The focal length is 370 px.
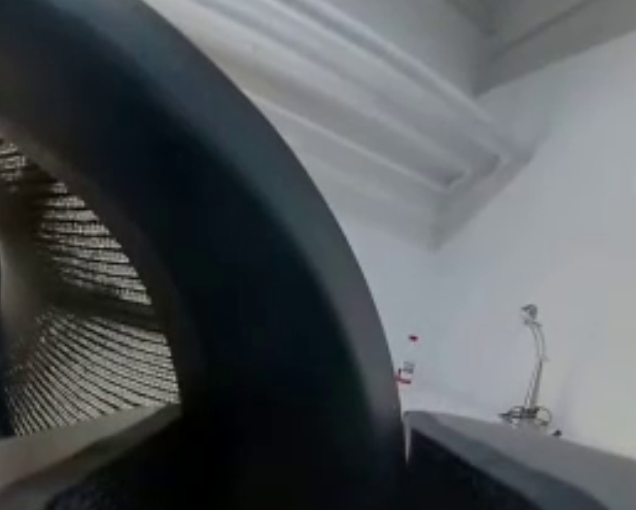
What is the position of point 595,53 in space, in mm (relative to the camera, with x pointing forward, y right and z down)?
(1385, 1296, -913)

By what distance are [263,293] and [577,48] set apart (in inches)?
84.75

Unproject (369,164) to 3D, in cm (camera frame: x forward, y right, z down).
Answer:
(183.8, 26.4, -45.3)

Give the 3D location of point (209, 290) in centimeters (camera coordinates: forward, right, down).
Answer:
(6.9, -2.1, 0.7)

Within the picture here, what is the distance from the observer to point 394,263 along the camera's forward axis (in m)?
1.876

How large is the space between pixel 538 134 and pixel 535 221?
44.1 centimetres

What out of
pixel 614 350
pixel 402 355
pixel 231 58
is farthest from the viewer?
pixel 402 355

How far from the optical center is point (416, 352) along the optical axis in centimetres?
151.0

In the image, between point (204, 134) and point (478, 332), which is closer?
point (204, 134)

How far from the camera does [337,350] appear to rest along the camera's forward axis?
7.2 centimetres

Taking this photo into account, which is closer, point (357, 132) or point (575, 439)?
point (575, 439)

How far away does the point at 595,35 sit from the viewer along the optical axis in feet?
4.611

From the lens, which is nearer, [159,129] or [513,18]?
[159,129]

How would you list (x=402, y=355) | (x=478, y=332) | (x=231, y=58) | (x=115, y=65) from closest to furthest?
(x=115, y=65) → (x=231, y=58) → (x=478, y=332) → (x=402, y=355)

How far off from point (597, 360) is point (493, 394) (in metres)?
0.449

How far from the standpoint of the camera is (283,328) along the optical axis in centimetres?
7.1

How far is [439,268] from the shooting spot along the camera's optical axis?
1935 millimetres

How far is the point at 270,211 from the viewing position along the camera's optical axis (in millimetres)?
67

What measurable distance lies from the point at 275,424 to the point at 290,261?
0.035 m

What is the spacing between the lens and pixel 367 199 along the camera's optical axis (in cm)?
182.1

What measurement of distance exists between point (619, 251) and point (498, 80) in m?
1.241

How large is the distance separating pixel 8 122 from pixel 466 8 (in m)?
2.690

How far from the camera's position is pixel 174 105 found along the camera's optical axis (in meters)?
0.060
